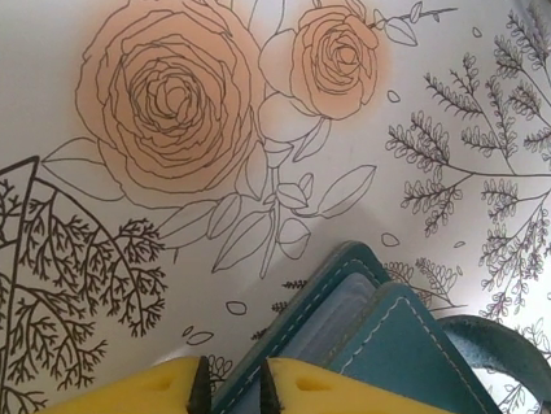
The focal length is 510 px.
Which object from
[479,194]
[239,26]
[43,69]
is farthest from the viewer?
[479,194]

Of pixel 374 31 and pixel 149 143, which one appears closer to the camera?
pixel 149 143

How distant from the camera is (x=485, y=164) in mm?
156

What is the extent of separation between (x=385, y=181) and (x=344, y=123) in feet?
0.07

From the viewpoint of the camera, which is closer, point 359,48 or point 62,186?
point 62,186

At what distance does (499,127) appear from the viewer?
158 mm

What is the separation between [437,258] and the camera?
0.15 m

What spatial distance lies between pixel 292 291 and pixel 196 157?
4.0 centimetres

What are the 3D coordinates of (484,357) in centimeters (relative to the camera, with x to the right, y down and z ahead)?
(5.9, 4.2, 14.9)

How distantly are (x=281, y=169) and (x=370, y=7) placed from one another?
0.151ft

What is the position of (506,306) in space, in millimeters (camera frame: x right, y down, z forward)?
(74, 32, 172)

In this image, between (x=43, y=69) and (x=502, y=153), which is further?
(x=502, y=153)

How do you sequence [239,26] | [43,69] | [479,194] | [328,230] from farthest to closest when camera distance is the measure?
[479,194], [328,230], [239,26], [43,69]

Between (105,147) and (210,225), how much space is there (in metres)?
0.03

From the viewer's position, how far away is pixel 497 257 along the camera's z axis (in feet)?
0.54

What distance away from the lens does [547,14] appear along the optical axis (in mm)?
163

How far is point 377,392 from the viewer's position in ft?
0.25

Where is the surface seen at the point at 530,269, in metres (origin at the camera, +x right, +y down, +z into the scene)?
(0.085, 0.021, 0.178)

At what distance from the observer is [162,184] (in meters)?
0.10

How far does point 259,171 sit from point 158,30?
36 millimetres

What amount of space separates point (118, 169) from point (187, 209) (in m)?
0.02

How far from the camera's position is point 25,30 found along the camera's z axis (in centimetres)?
8.0

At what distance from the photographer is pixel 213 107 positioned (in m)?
0.10
